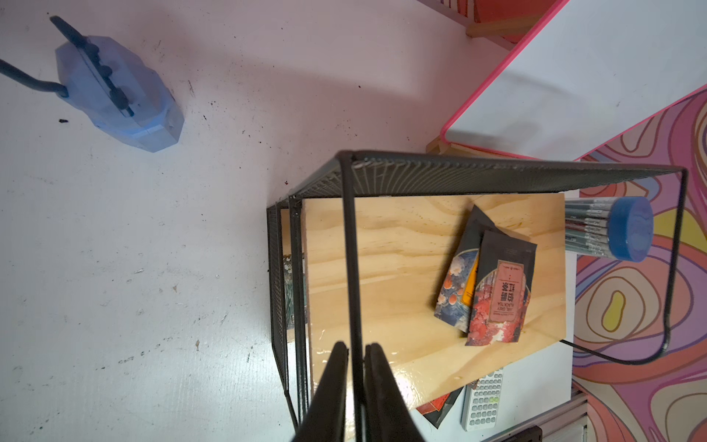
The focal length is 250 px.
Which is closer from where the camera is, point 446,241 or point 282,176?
point 446,241

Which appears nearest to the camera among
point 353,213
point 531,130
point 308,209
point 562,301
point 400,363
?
point 353,213

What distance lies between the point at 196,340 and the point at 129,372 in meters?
0.059

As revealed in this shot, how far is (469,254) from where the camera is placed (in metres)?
0.203

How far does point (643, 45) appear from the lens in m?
0.263

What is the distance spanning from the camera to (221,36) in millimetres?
272

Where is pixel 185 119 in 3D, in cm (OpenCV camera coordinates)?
(-17.7, -9.6, 25.9)

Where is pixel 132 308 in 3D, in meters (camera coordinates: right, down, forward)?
(-0.219, 0.085, 0.243)

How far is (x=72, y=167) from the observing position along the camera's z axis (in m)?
0.224

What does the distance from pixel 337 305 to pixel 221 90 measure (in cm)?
25.5

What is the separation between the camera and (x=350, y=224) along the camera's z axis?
0.081 m

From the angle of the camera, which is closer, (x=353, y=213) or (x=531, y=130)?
(x=353, y=213)

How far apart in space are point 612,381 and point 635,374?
0.167 feet

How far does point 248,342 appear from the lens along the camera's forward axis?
287 mm

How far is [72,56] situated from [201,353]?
0.260m

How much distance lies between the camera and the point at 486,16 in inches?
17.09

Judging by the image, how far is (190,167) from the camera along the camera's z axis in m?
0.261
